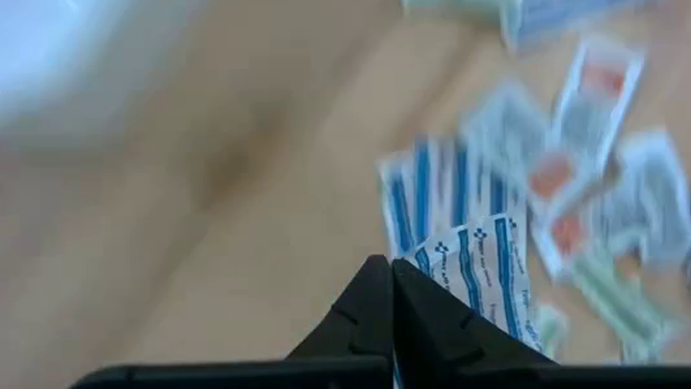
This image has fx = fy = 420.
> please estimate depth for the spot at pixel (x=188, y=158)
194 millimetres
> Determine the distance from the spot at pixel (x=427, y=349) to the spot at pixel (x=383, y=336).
10 millimetres
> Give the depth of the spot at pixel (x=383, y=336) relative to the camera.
66 millimetres
